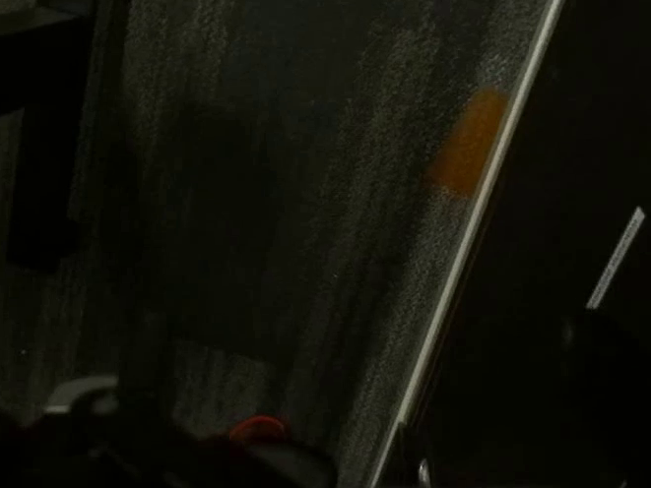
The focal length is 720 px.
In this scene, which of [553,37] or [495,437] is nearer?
[495,437]

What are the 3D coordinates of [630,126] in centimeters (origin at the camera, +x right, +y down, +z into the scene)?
(19.6, -7.7, 49.8)

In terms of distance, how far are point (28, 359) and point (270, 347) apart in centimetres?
39.1

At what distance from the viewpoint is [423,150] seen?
960mm

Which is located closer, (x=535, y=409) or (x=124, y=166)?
(x=535, y=409)

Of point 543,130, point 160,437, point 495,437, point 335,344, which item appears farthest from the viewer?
point 335,344

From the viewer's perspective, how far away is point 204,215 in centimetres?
100.3

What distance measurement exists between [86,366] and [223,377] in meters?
0.219

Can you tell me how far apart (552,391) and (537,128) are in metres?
0.278

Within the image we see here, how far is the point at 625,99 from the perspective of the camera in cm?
51.5

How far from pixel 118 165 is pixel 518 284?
589 mm

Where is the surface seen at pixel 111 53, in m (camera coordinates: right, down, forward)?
(-0.279, -0.250, 0.916)

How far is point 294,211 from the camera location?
3.272 ft

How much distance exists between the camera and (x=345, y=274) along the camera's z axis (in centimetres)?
103.1

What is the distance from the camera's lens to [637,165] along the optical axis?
473 millimetres

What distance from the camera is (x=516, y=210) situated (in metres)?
0.678

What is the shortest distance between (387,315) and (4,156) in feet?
1.935

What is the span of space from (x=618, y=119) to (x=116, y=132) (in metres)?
0.653

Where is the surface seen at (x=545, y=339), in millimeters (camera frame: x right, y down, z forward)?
(152, 67, 534)

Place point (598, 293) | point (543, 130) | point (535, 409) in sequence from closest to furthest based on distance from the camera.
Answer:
point (598, 293), point (535, 409), point (543, 130)

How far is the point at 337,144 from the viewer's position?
0.960 m

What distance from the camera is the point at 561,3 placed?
719 mm

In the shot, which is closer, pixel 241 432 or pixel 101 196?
pixel 101 196
